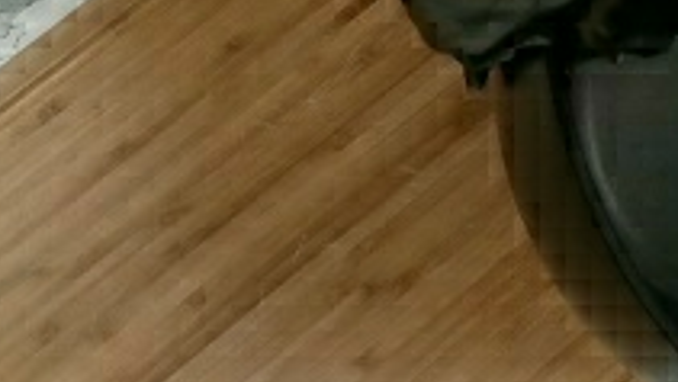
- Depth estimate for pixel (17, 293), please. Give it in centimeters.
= 42.4
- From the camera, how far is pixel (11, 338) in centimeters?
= 41.9
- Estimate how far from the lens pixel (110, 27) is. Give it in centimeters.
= 46.4
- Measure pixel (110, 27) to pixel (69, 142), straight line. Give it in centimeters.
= 6.0
